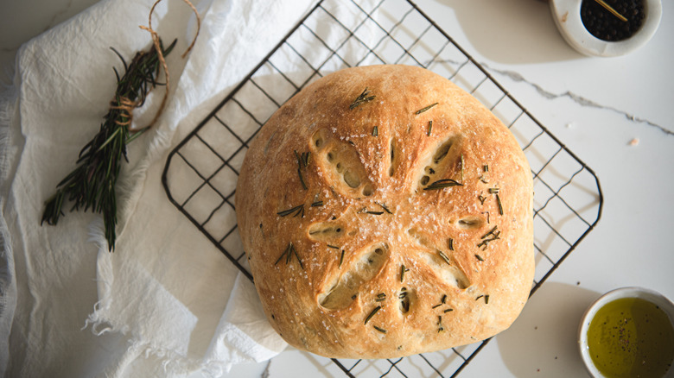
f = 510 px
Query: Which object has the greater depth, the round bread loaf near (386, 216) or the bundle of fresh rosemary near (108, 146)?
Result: bundle of fresh rosemary
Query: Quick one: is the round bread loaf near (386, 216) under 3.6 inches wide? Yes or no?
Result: no
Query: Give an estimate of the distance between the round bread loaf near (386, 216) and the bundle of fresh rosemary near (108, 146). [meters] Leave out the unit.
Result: 0.236
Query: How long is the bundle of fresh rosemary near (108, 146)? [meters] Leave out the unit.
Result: 0.173
